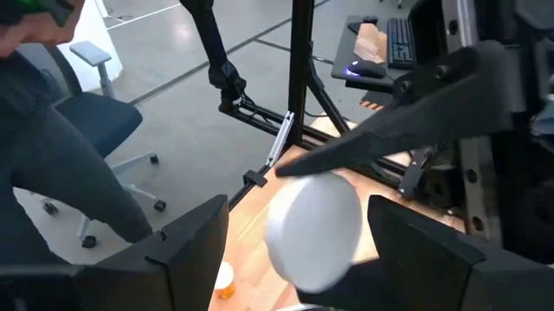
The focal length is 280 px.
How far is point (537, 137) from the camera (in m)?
0.096
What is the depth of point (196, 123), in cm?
217.7
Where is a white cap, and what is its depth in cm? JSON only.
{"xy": [314, 219], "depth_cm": 9.5}
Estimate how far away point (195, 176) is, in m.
1.793
